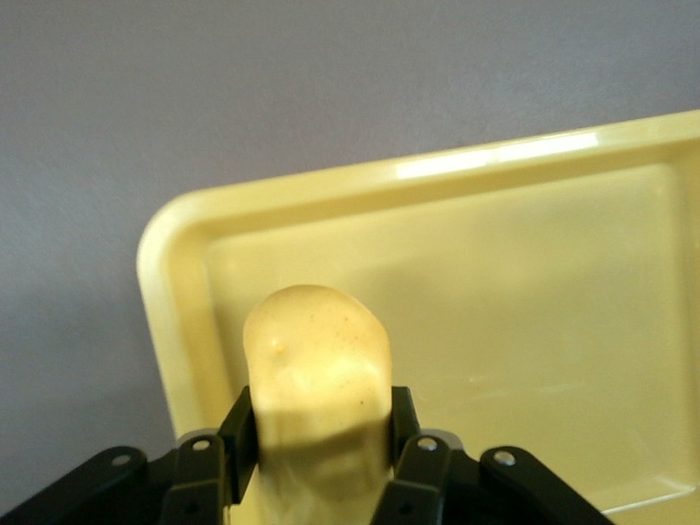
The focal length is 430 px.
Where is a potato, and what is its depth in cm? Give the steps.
Location: (317, 376)
Edge pixels: (252, 404), (392, 404)
Span in the image = 392 − 252 = 140 px
Physical span ≈ 4.6 cm
Depth = focal length × physical span ÷ span in the image = 430 × 4.6 ÷ 140 = 14.1 cm
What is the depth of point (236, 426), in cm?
13.1
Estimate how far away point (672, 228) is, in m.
0.266
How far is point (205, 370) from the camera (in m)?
0.233
